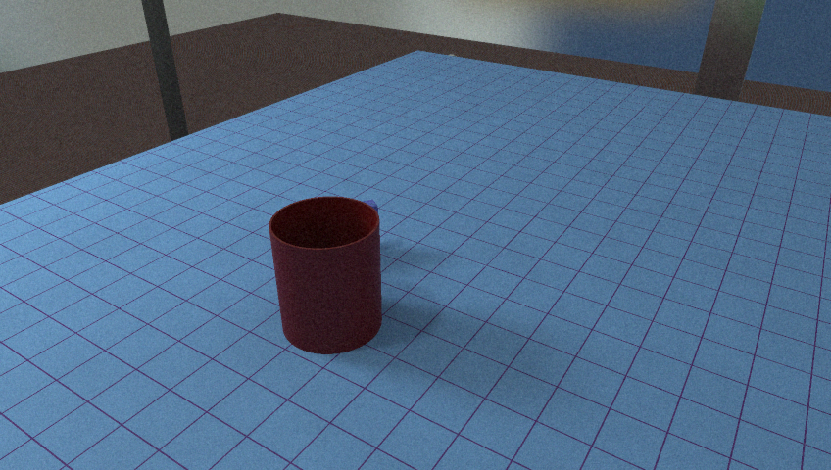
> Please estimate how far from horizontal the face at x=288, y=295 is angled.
Approx. 90°
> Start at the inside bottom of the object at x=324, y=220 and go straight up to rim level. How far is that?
Approx. 7.5 centimeters
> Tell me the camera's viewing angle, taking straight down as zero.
Approx. 60°
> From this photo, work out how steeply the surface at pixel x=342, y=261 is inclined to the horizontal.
Approx. 90°
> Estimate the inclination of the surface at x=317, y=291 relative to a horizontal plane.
Approx. 90°
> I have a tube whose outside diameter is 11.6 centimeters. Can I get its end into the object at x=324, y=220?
No
